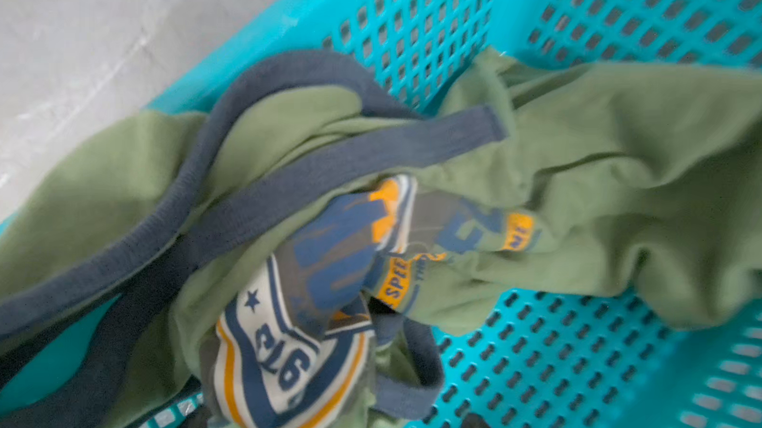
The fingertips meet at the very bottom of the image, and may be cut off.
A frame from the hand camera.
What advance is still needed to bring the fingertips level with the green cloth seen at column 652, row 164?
Around 8.6 centimeters forward.
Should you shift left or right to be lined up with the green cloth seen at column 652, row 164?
My answer: right.
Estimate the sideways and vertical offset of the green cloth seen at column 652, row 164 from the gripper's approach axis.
It's 15.0 centimeters right and 5.1 centimeters up in the gripper's frame.
